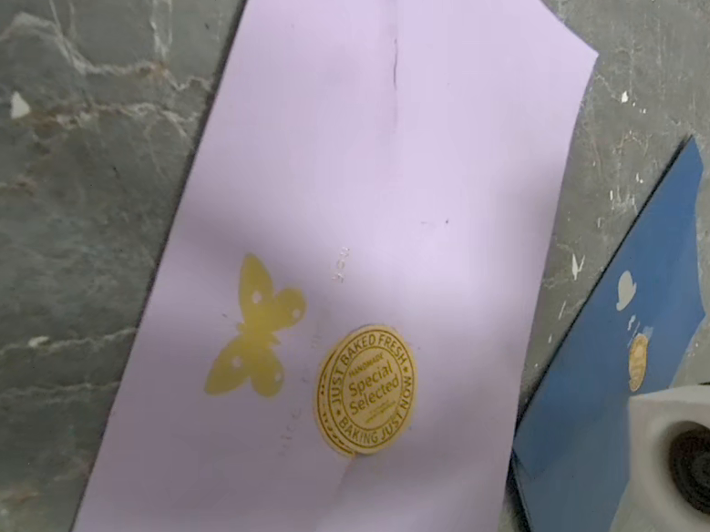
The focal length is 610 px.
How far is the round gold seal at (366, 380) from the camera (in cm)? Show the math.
Physical span ~ 3.0 cm
Endpoints: (366, 327), (366, 454)
Span in the image = 454 - 327 = 127 px
Distance from the camera = focal length * physical span / span in the image = 610 * 3.0 / 127 = 14.4 cm
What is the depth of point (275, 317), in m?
0.13
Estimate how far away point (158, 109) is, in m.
0.10
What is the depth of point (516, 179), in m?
0.19
